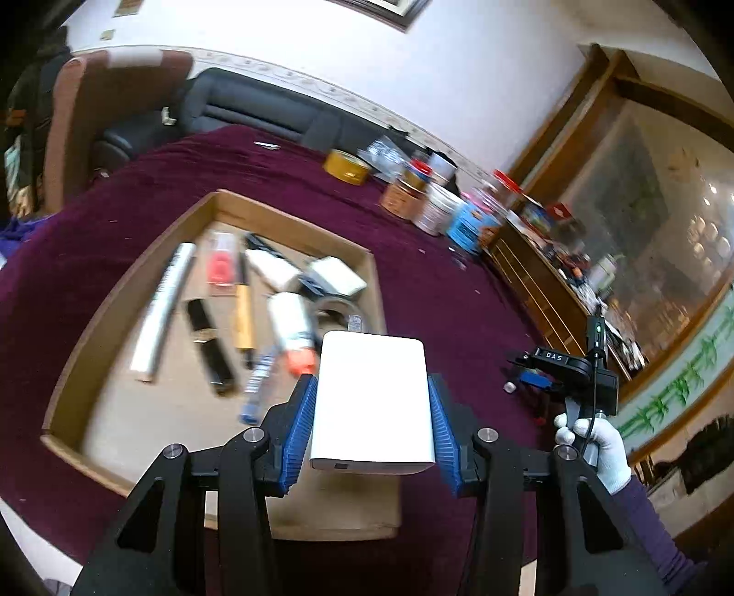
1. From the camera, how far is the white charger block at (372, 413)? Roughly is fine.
4 inches.
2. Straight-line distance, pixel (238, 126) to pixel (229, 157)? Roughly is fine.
11 inches.
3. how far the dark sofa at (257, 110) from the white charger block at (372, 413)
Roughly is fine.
63 inches.
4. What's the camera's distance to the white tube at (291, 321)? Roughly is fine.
8 inches.
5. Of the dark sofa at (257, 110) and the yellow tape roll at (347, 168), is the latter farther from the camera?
Nope.
